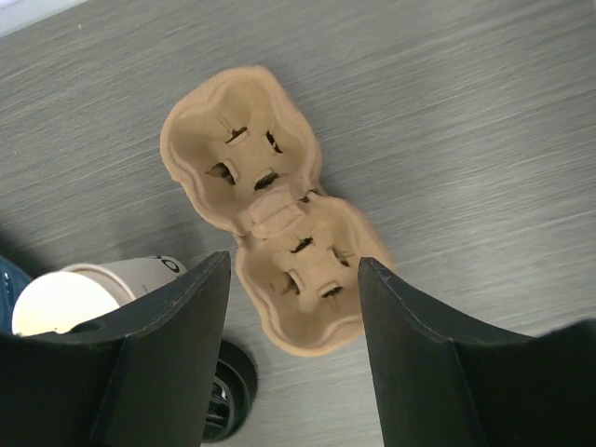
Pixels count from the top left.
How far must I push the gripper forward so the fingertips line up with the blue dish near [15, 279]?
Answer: The blue dish near [15, 279]: 10.7 centimeters.
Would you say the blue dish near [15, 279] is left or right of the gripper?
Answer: Hmm, left.
